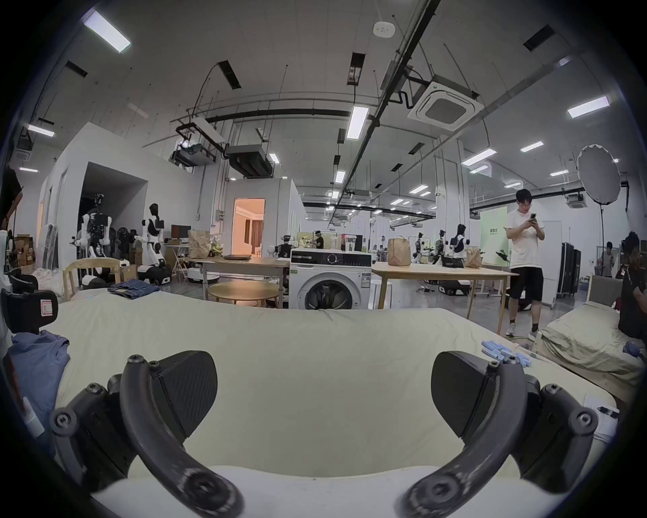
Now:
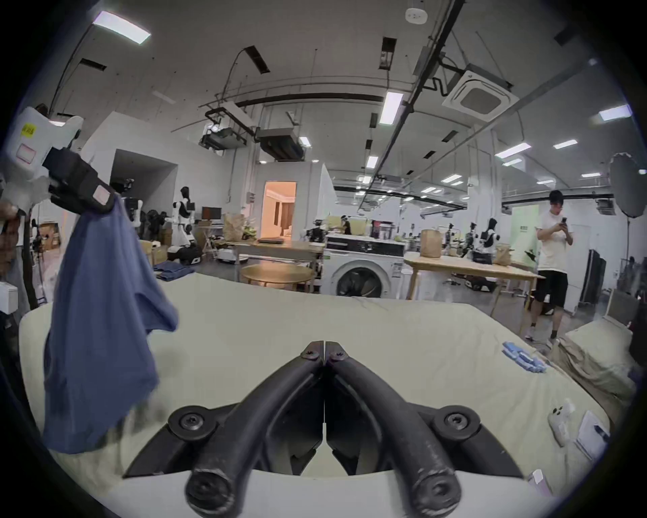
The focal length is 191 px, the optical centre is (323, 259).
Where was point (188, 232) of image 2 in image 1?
[157, 250]
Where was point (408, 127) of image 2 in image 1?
[374, 141]
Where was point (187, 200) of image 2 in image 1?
[156, 218]
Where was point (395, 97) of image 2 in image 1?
[361, 112]
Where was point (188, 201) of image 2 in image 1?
[157, 219]
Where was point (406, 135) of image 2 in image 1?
[373, 149]
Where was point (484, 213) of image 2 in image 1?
[453, 220]
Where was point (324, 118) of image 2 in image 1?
[293, 135]
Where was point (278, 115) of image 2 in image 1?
[248, 131]
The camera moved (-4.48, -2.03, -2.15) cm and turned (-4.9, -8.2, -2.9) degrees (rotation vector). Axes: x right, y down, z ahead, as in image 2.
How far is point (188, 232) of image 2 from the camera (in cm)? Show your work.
Same point in image 1: (157, 250)
Lens distortion: too large to triangulate
Estimated depth ≈ 316.4 cm
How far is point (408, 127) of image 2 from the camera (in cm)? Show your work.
Same point in image 1: (374, 141)
Lens distortion: too large to triangulate
Estimated depth ≈ 560.6 cm
